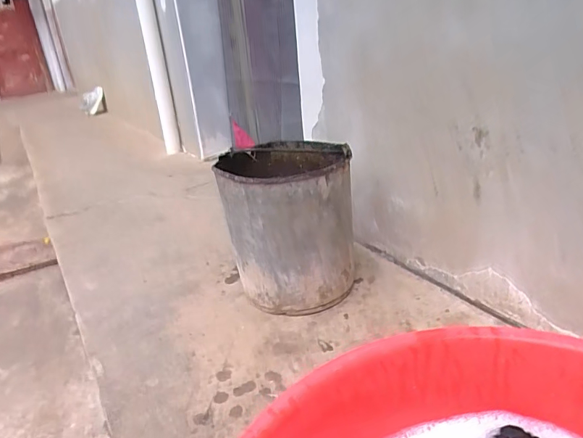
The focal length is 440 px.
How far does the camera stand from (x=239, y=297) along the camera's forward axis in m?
1.025

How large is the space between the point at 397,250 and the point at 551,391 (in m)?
0.552

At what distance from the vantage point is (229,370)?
2.706 feet

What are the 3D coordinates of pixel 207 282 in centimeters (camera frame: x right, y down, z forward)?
(-21.0, 15.9, 110.4)

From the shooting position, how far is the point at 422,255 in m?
1.007

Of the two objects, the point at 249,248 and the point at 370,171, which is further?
the point at 370,171

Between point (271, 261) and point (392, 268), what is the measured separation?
0.332 m

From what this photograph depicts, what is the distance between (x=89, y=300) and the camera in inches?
43.70

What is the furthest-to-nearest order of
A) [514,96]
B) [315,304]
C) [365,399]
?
[315,304] > [514,96] > [365,399]

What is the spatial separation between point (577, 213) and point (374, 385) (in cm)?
40.2

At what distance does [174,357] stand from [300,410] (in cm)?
42.1

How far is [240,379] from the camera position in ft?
2.618

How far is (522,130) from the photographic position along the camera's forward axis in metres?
0.711

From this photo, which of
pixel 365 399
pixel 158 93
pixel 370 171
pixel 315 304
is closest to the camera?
pixel 365 399

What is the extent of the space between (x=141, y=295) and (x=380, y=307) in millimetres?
569

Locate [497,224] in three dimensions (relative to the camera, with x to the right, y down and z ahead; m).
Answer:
(0.379, 0.010, 0.811)

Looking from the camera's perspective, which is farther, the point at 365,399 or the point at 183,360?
the point at 183,360

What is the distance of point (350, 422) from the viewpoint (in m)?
0.573

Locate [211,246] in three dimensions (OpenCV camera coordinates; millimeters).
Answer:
(-226, 79, 1251)

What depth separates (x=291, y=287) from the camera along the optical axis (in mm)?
917

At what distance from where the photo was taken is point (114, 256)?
126.1 centimetres

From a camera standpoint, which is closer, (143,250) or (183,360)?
(183,360)

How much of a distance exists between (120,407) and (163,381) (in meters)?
0.081
